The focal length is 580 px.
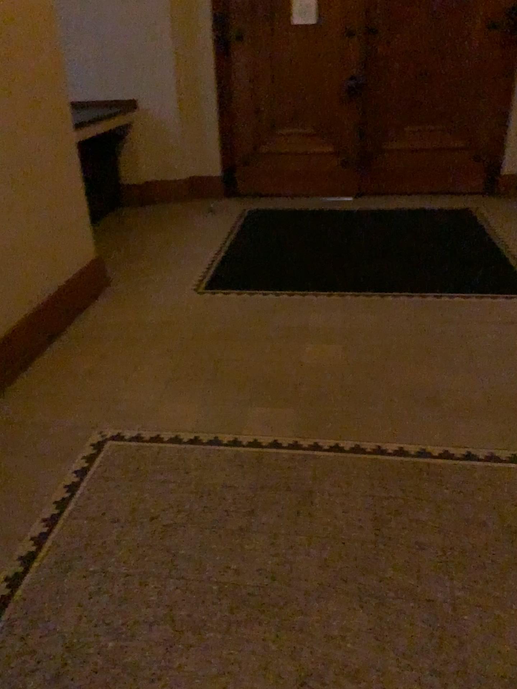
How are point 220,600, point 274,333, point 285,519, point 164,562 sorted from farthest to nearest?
1. point 274,333
2. point 285,519
3. point 164,562
4. point 220,600

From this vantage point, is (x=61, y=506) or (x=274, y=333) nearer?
(x=61, y=506)

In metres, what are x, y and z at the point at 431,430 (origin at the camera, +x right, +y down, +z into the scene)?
(0.68, 0.37, 2.26)

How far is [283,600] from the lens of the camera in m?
1.59

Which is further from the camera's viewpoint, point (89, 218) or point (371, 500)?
point (89, 218)

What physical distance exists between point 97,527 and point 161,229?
135 inches

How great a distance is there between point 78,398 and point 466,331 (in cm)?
197

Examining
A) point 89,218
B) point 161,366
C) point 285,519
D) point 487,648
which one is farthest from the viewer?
point 89,218

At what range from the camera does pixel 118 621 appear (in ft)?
5.08

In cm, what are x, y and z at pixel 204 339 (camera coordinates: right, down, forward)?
(-28, 1, 305)

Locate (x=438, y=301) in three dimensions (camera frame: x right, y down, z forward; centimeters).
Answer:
(107, -21, 339)

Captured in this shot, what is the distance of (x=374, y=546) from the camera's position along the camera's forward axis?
1.75 meters

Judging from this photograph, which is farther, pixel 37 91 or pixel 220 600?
pixel 37 91

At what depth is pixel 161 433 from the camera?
2316mm

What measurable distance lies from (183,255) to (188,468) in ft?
7.95

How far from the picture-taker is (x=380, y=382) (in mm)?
2592

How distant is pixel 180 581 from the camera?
166cm

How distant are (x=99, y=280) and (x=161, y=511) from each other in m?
2.10

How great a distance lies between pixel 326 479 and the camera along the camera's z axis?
2033 millimetres

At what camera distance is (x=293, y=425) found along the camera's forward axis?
233cm

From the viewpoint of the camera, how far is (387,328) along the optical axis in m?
3.08

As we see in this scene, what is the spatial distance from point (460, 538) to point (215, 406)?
3.67 feet

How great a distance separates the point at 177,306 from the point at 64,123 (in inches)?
46.9
